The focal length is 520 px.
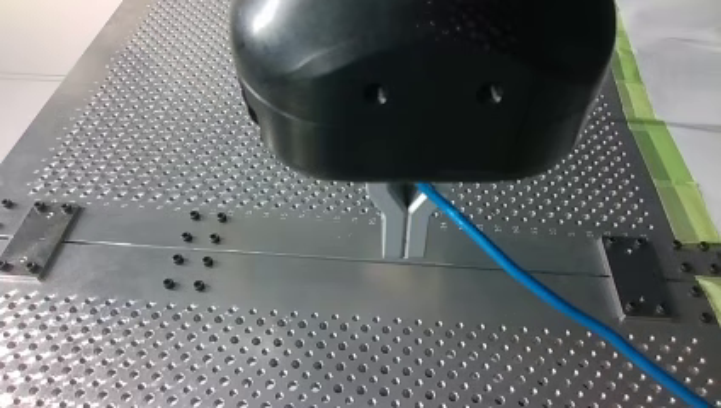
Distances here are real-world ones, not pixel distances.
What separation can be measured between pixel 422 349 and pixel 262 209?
0.239 m

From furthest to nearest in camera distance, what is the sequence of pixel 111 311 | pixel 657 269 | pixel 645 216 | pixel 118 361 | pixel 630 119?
pixel 630 119 > pixel 645 216 > pixel 657 269 > pixel 111 311 > pixel 118 361

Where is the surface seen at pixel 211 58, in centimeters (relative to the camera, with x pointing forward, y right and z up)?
(77.9, -23.2, 24.3)

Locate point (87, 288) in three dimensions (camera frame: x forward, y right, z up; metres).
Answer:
(0.513, -0.276, -0.067)

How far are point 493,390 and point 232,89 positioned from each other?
52.9cm

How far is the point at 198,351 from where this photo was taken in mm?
472

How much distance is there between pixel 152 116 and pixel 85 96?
0.358 feet

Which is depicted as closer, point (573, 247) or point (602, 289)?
point (602, 289)

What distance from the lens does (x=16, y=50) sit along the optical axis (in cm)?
81.9

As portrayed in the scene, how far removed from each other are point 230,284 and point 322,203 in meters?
0.142

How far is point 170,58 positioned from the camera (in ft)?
2.548

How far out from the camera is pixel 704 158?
2.152 feet

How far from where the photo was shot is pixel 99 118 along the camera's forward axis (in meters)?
0.683

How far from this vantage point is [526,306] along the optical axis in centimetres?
51.0

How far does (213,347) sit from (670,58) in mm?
795

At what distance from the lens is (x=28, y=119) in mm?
704

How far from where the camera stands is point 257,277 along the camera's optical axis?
0.525 m

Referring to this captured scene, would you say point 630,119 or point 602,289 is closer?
point 602,289

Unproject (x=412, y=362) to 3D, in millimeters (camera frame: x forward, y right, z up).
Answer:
(469, 42, -130)

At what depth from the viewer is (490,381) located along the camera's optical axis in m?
0.459

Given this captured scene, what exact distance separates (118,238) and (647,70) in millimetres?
768

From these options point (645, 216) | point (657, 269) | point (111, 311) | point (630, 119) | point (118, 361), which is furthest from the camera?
point (630, 119)

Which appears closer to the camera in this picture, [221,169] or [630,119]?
[221,169]
